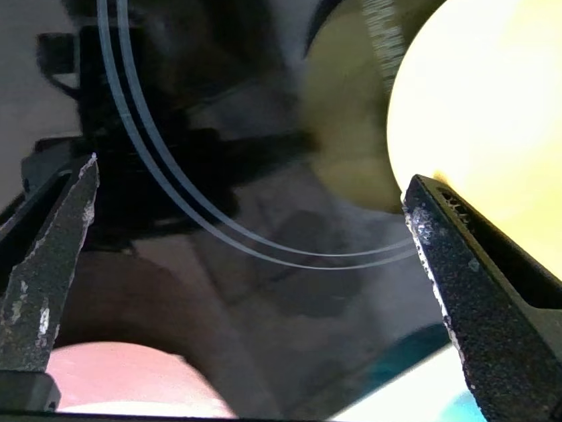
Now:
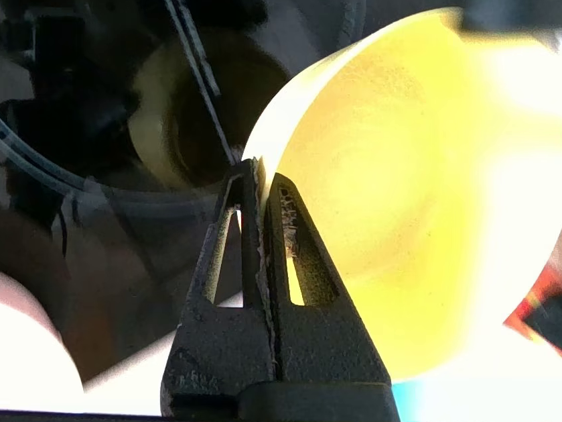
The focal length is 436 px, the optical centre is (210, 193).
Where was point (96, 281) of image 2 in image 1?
[269, 334]
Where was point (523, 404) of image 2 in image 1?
out of view
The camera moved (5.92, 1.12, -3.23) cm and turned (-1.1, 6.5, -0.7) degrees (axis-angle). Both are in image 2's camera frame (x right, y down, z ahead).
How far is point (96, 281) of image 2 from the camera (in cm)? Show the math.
Match in image 1: (269, 334)
Lens distortion: small
Corrected for the turn = (269, 334) rotated by (1.1, -6.5, 0.7) degrees = (217, 324)
Parallax in x = 217 - 96 = 121 px
Pixels from centre = 217 - 210 = 7 px
Depth = (focal length * move right - pixels from centre * move ahead) / parallax = (436 * 5.92 - 7 * (-3.23)) / 121 = (2581.12 - (-22.61)) / 121 = 2603.73 / 121 = 21.5 cm
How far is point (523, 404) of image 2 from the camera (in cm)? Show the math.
Match in image 1: out of view, so can't triangulate
Depth by eye ≈ 41.4 cm
